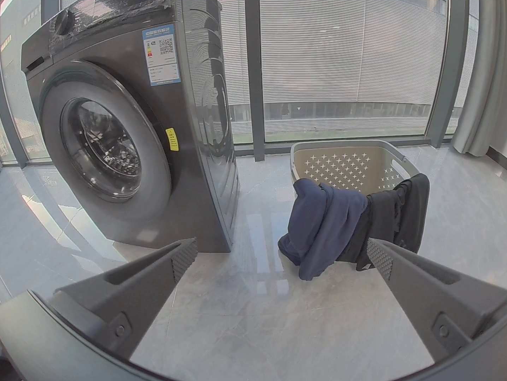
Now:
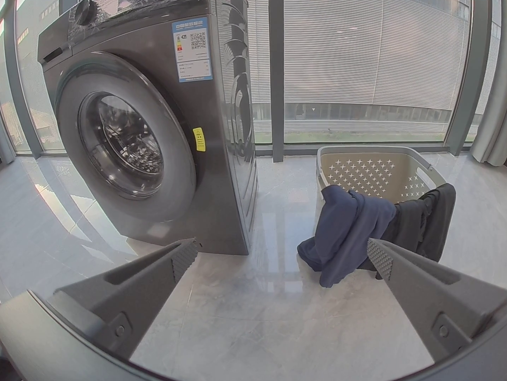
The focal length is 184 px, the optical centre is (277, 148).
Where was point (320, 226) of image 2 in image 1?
[292, 219]
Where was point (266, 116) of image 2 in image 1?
[249, 117]
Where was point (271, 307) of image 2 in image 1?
[254, 302]
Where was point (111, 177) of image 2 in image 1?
[93, 180]
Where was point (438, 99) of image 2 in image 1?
[420, 94]
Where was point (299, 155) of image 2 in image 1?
[281, 153]
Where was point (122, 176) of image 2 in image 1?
[103, 179]
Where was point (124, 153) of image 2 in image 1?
[106, 157]
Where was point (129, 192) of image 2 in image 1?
[110, 195]
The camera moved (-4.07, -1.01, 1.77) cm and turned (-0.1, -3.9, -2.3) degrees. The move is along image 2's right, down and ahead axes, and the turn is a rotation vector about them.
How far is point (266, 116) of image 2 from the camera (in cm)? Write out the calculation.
Match in image 1: (249, 117)
Lens distortion: small
Corrected for the turn = (249, 117) rotated by (0.1, 3.9, 2.3) degrees = (263, 116)
Parallax in x = 263 - 266 = -3 px, too small to triangulate
Depth by eye ≈ 113.8 cm
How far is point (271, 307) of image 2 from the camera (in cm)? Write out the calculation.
Match in image 1: (254, 302)
Lens distortion: too large to triangulate
Depth by eye ≈ 45.1 cm
